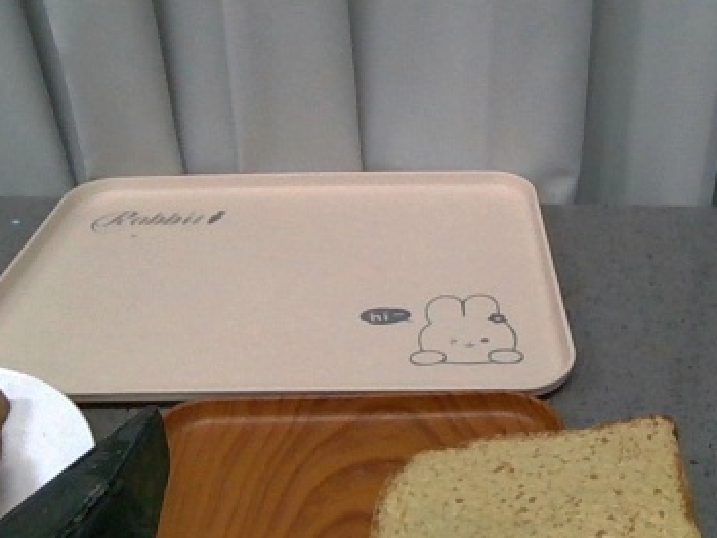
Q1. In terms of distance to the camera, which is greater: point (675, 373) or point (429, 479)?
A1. point (675, 373)

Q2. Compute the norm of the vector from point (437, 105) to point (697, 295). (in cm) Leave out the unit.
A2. 24.5

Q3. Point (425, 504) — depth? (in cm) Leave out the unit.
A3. 37.1

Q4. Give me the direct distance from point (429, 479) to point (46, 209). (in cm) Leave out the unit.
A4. 43.6

